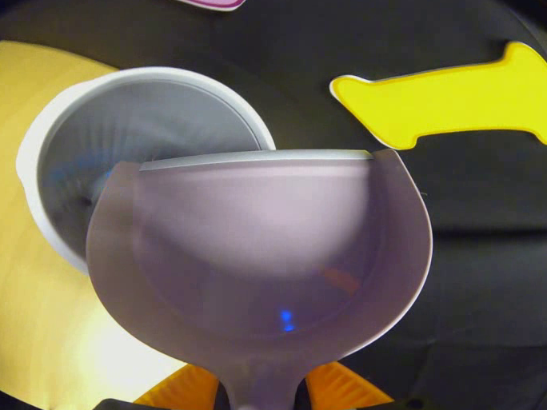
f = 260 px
Query: depth of the point at 270,159
a. 25.6cm
b. 17.1cm
Result: b. 17.1cm
Query: Using depth, how far is the point at 105,258 from the point at 246,254?
a. 4.6cm
b. 9.3cm
c. 2.3cm
d. 1.1cm
Result: b. 9.3cm
Query: How far would I have to move to get from the point at 270,159 to the point at 443,121 in a straight line?
a. 23.9cm
b. 12.7cm
c. 6.8cm
Result: a. 23.9cm
Query: For this photo, is the point at 439,293 or the point at 105,258 closer to the camera?
a. the point at 105,258
b. the point at 439,293
Result: a. the point at 105,258
Query: Give me the range from the camera to the point at 303,380.
a. 4.7cm
b. 17.0cm
c. 8.9cm
d. 2.4cm
Result: c. 8.9cm
Query: Could you estimate how far the point at 443,121 is from the camera?
a. 35.4cm
b. 24.8cm
Result: b. 24.8cm
Query: Tell me the distance between the camera and the point at 363,391.
a. 2.6cm
b. 4.4cm
c. 12.6cm
d. 7.4cm
Result: d. 7.4cm
